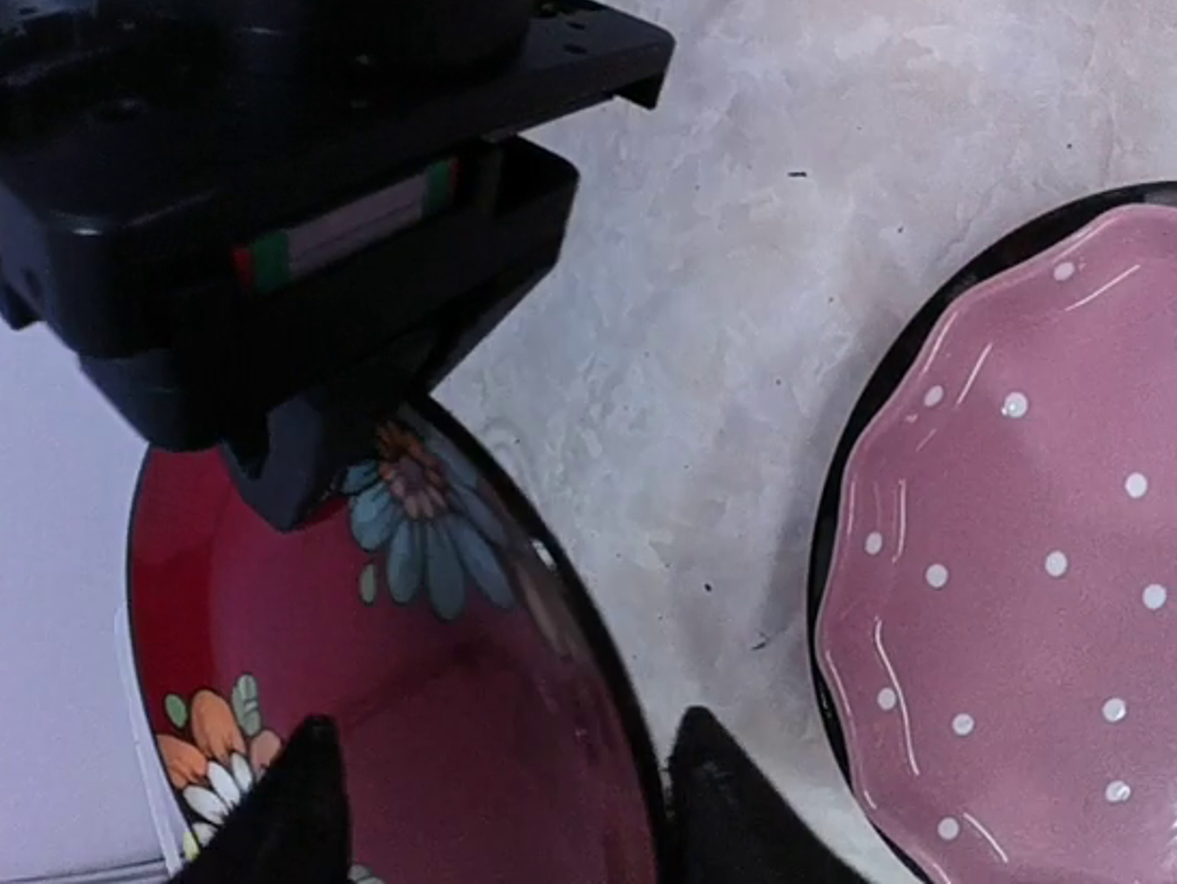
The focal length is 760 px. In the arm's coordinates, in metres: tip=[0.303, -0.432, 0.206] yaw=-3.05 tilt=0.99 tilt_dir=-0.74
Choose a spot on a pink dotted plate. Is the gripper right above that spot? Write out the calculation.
Pink dotted plate: pixel (999, 630)
Spot straight below the gripper: (854, 616)
Offset right in the picture ≈ 0.040 m
Offset up in the picture ≈ -0.007 m
Picture right, in the arm's axes = (cos(yaw), sin(yaw)) = (cos(-3.05), sin(-3.05)) = (-0.996, -0.091)
Picture up, in the arm's axes = (-sin(yaw), cos(yaw)) = (0.091, -0.996)
Move = offset right * picture right + offset up * picture up = 0.040 * (-0.996, -0.091) + (-0.007) * (0.091, -0.996) = (-0.040, 0.003) m
Target = tip + move = (0.303, -0.432) + (-0.040, 0.003) = (0.263, -0.429) m
Distance to move = sqrt((-0.040)^2 + 0.003^2) = 0.040 m
Lined up (within 0.02 m)? 0.040 >= 0.02, so no
